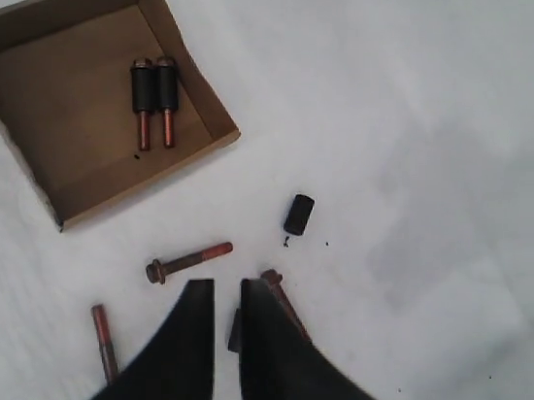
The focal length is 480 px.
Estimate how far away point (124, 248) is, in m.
0.39
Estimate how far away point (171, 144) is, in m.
0.40
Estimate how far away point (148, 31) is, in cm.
42.0
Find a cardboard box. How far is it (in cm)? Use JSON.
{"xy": [50, 120], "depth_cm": 38.0}
